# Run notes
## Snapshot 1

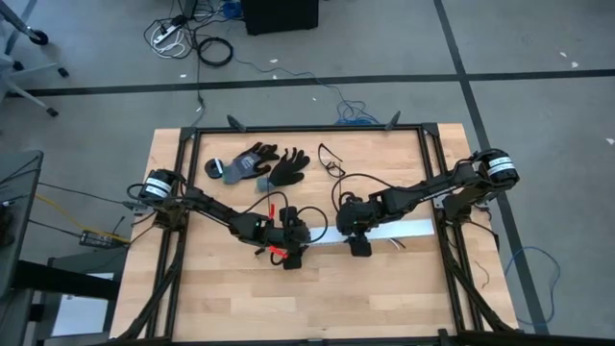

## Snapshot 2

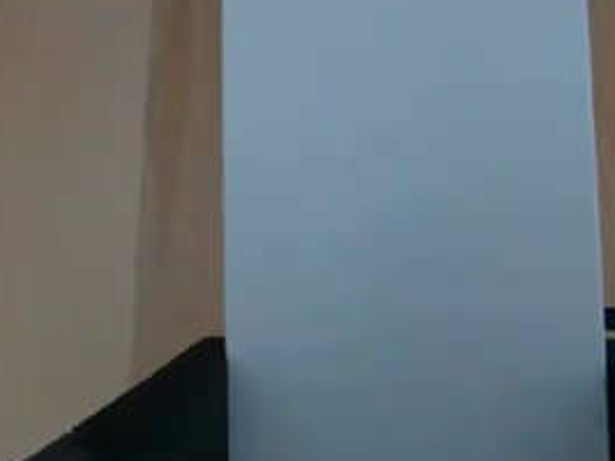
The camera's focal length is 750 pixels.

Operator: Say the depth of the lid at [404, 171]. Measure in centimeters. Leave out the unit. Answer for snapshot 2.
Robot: 10
